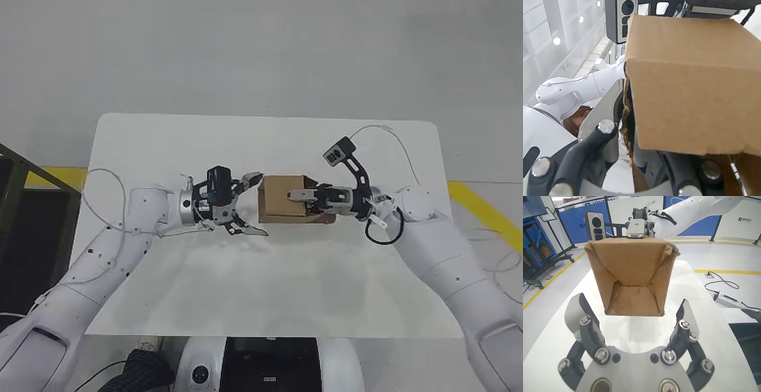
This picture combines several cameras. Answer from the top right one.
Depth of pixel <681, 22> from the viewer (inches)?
About 4.6 inches
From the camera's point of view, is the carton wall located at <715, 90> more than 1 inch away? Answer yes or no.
Yes
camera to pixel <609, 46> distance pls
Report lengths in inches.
About 243.0 inches
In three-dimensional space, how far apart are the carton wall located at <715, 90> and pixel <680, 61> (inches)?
About 0.7 inches
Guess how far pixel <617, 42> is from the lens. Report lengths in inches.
About 8.6 inches
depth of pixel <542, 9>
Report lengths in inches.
About 149.6 inches
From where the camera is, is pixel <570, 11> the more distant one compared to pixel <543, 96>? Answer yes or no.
Yes
